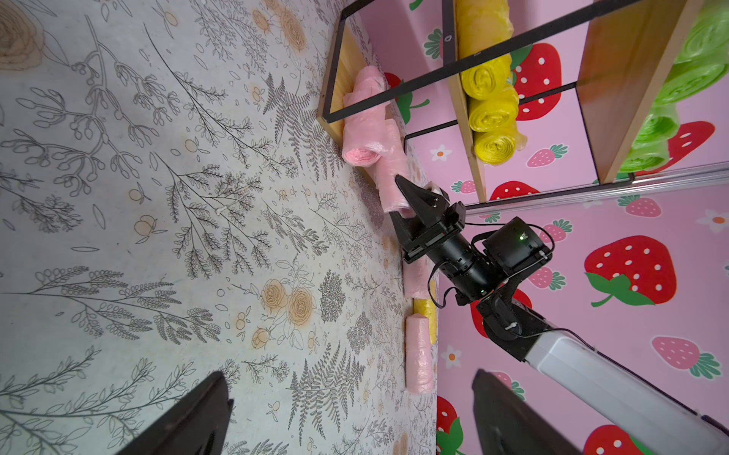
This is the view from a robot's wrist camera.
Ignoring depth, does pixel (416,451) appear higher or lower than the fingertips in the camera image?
In the camera image, pixel (416,451) appears lower than the fingertips.
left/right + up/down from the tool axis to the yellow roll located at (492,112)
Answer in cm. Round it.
Needs 16 centimeters right and 7 centimeters up to point at the yellow roll located at (492,112).
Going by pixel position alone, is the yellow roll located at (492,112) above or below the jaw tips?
In the photo, the yellow roll located at (492,112) is above the jaw tips.
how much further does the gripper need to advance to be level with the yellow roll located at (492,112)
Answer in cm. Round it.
Close to 27 centimeters.
